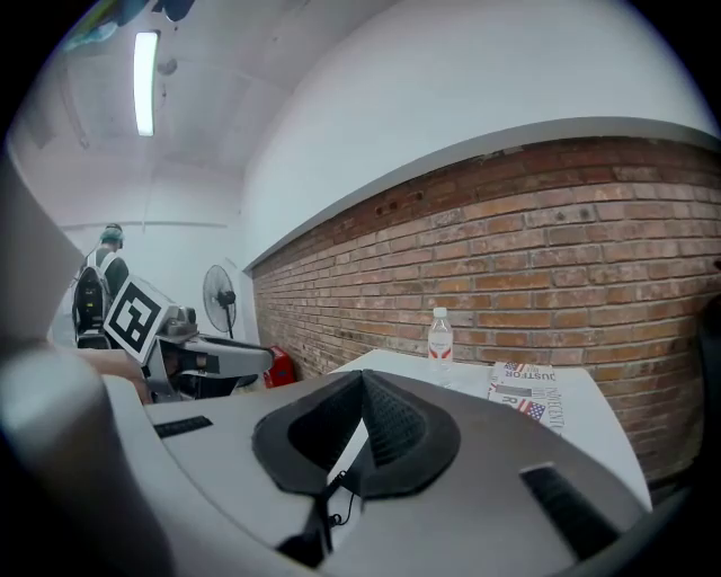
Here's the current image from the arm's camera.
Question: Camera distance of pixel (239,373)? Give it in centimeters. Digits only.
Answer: 14.4

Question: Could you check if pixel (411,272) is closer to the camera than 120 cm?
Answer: Yes.

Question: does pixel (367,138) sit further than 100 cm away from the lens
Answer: No.

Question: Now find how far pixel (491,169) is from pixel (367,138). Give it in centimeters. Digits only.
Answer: 47.9

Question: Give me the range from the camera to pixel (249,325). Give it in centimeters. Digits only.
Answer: 228.4

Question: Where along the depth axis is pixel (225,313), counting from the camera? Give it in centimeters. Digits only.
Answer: 174.1

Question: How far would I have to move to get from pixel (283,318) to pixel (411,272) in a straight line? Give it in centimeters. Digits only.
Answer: 136.6

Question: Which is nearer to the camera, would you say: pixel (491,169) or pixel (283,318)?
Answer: pixel (491,169)

